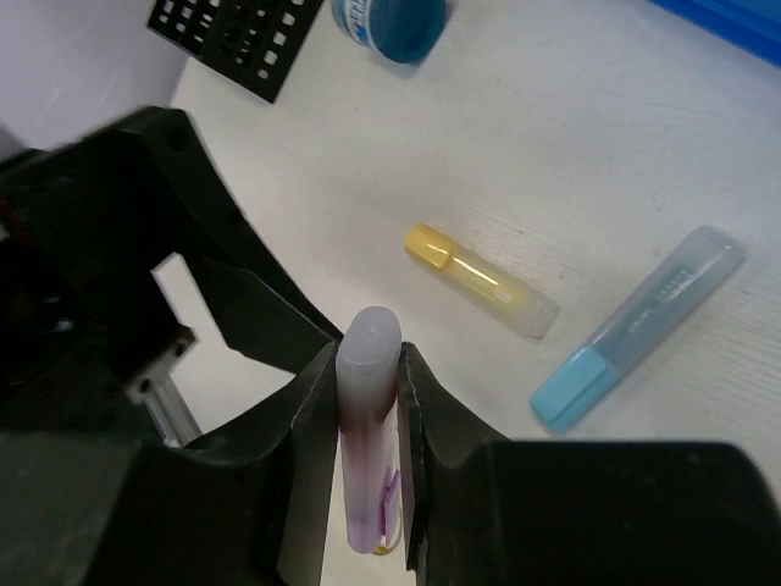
Q: If the picture loses rows of pixels from its top, does the purple highlighter located at <369, 427> outlast the yellow highlighter located at <482, 278>?
A: Yes
Q: Assuming the lens faces south, is the blue highlighter located at <635, 330> west or east of the purple highlighter located at <369, 427>?
A: West
Q: Would turning the camera left reduce the error in centring the blue highlighter located at <635, 330>?
A: No
Q: To get the blue highlighter located at <635, 330> sharp after focusing on the purple highlighter located at <369, 427>, would the focus have to move farther out?
A: Yes
Q: With +z pointing forward from the camera, does the purple highlighter located at <369, 427> have the lesser z coordinate compared with the yellow highlighter located at <482, 278>?
A: Yes
